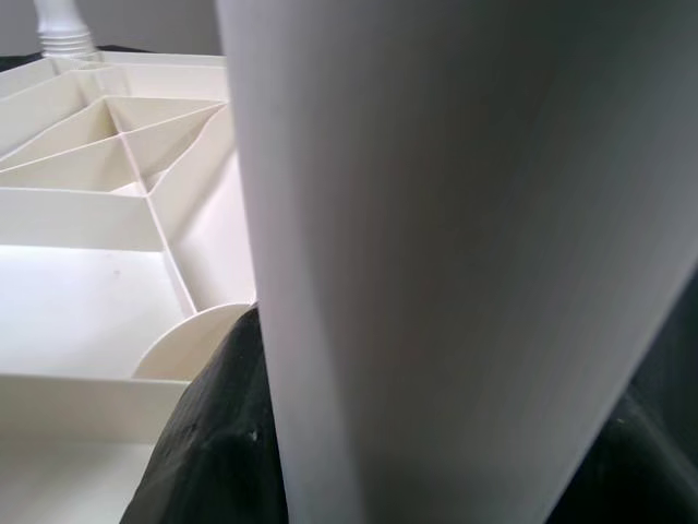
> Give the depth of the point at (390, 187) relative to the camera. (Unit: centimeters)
4.6 centimeters, roughly.
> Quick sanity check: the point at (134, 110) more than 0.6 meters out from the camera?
no
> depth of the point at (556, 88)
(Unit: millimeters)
39 millimeters, roughly.
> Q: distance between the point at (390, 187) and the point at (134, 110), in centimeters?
Approximately 40.7 centimeters.
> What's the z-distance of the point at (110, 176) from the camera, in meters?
I'd estimate 0.295 meters.
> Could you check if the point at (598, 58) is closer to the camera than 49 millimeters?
yes
